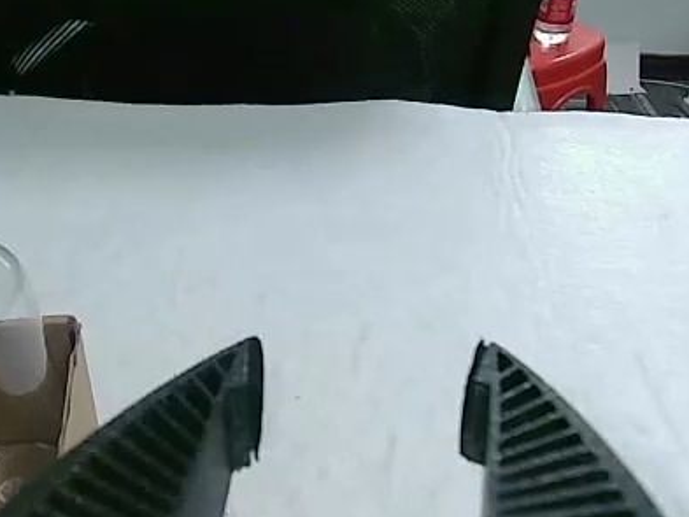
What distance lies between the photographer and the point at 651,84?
195.5 cm

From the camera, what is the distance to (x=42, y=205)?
37.3cm

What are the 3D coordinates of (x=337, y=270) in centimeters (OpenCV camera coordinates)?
(-0.3, 0.5, 33.9)

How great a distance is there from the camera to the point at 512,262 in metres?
0.346

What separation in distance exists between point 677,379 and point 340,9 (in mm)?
352

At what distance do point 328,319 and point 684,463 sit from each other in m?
0.134

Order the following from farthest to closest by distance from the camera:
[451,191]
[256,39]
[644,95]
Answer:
1. [644,95]
2. [256,39]
3. [451,191]

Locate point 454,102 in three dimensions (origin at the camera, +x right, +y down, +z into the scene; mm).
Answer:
(84, -119, 603)

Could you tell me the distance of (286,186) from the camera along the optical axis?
390mm

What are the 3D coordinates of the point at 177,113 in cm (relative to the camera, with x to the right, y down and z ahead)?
(-9.5, -8.3, 44.7)

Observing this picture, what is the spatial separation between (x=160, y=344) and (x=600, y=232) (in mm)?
202

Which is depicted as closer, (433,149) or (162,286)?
(162,286)

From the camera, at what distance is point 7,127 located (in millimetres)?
432

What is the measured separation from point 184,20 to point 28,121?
16.4 cm

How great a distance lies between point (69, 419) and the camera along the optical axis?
0.678ft

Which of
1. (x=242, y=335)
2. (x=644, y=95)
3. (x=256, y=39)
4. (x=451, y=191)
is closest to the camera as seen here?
(x=242, y=335)

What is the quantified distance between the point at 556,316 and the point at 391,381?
0.253 feet

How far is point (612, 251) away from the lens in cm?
35.3

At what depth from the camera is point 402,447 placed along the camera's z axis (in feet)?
0.871

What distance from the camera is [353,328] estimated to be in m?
0.311

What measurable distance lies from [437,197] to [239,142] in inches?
4.47

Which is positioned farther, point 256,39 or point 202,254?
point 256,39

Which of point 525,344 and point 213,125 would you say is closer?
point 525,344
